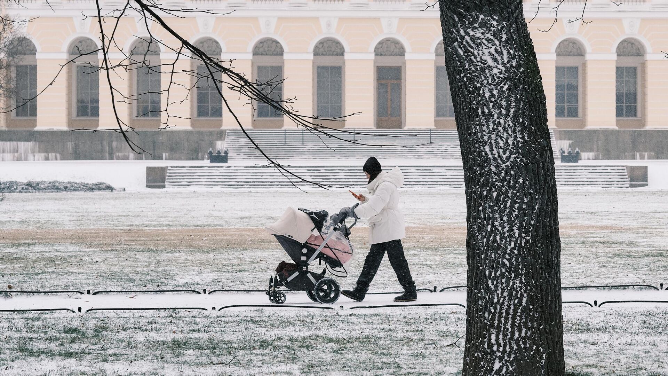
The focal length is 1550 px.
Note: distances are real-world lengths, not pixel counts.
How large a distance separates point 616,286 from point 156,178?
4500 centimetres

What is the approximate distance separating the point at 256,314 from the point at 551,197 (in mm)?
6005

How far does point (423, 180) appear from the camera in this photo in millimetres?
60719

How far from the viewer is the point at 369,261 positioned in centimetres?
1572

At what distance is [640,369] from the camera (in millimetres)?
10570

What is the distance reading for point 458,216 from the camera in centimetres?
3722

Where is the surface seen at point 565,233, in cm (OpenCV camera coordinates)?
(433, 85, 2905)

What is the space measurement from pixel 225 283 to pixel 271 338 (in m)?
6.00

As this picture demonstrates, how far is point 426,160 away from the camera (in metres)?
74.1

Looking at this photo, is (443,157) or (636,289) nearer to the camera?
(636,289)

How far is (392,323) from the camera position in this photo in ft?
44.6

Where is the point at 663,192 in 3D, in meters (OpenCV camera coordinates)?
(11.65, 0.15, 54.84)

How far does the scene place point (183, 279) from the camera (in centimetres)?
1903

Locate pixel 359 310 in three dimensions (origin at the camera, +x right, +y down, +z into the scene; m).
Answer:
(0.24, 1.16, 14.73)

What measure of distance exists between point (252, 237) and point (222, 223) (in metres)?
5.83

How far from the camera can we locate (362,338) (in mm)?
12414

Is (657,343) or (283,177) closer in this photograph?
(657,343)

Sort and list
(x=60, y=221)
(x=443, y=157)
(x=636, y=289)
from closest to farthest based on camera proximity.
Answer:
(x=636, y=289)
(x=60, y=221)
(x=443, y=157)

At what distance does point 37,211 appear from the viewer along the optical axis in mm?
40344

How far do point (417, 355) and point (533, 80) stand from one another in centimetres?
332

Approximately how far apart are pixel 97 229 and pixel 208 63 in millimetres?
21377

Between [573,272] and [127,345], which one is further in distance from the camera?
[573,272]

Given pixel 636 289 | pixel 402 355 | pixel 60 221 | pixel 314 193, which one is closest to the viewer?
pixel 402 355
